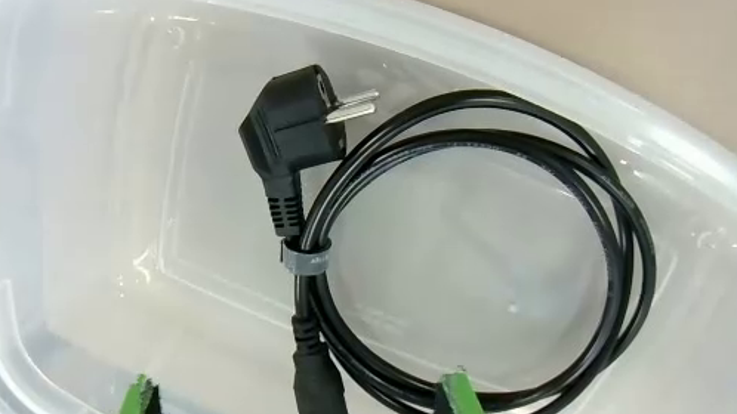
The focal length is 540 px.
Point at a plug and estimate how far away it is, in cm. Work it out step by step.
Pixel: (292, 132)
Endpoints: (247, 116), (325, 162)
Size in the image = sqrt((325 - 247)**2 + (162 - 116)**2) = 91 px
Real size ~ 3.3 cm
Distance from the camera = focal length * real size / size in the image = 540 * 3.3 / 91 = 19.6 cm
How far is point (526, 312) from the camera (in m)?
0.240
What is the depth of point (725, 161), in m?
0.097
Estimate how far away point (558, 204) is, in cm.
21.3
